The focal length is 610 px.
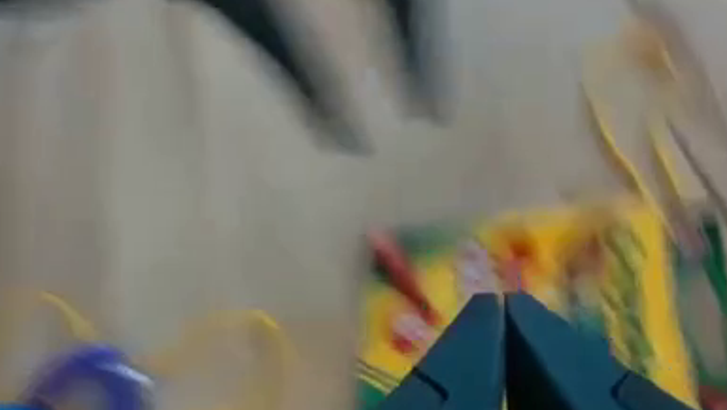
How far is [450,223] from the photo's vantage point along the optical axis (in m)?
0.22

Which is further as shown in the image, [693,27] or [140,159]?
[140,159]

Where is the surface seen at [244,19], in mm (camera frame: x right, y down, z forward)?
(-29, -46, 159)

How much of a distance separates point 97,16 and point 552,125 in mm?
260

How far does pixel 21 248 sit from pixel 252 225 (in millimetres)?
113

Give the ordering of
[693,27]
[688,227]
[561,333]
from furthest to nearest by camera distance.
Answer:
[693,27]
[688,227]
[561,333]

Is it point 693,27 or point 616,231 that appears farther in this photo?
point 693,27

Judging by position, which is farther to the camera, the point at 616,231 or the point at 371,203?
the point at 371,203

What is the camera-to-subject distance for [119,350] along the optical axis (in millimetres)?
245

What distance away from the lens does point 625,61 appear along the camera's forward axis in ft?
0.72

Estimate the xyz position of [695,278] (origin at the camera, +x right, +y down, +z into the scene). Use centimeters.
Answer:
(10.3, 2.3, 17.6)

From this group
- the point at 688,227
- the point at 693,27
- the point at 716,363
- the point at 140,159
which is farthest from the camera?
the point at 140,159

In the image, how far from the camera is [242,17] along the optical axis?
0.522 feet

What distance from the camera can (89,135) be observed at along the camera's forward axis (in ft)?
1.02

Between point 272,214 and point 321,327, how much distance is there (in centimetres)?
5.4

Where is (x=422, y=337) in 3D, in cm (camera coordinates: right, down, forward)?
(2.0, 4.4, 20.2)

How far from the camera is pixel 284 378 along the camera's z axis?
214 millimetres

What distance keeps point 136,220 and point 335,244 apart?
0.09 m

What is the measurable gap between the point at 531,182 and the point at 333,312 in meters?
0.08

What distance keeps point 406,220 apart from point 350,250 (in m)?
0.02

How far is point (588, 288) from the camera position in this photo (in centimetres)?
18.7

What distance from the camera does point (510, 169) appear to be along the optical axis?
0.716 feet

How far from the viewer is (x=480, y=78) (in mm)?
242
